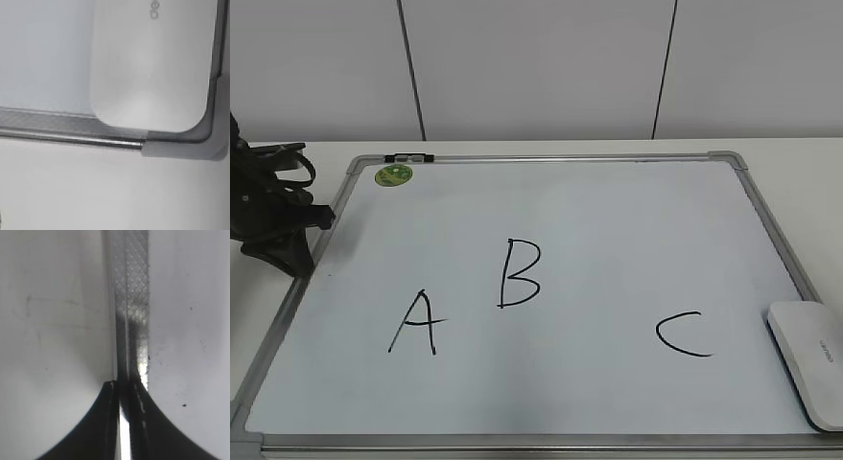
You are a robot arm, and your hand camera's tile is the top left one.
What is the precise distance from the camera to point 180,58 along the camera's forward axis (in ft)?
0.765

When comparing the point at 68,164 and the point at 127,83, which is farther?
the point at 68,164

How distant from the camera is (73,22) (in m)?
0.271

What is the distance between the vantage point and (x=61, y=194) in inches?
11.01

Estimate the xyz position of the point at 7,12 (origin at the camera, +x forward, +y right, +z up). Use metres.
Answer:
(0.276, -0.063, 0.060)

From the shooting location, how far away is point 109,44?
9.48 inches

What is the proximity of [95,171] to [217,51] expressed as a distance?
0.323ft

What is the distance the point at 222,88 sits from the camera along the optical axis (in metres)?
0.254

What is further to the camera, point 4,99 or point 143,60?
point 4,99

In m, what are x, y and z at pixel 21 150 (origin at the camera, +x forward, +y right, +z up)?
(0.283, -0.057, -0.022)

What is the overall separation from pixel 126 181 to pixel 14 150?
71 mm

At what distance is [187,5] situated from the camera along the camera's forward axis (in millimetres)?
233

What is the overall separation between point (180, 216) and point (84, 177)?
0.200 feet

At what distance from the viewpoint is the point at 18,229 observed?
28.4 centimetres

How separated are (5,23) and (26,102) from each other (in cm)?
4.8

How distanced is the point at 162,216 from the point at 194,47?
10.2cm

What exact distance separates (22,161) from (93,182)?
0.045 metres

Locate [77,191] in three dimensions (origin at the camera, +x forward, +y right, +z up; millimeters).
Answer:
(278, -23, -46)

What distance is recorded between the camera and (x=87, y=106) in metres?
0.270

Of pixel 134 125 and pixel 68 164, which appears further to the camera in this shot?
pixel 68 164

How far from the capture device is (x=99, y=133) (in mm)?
266
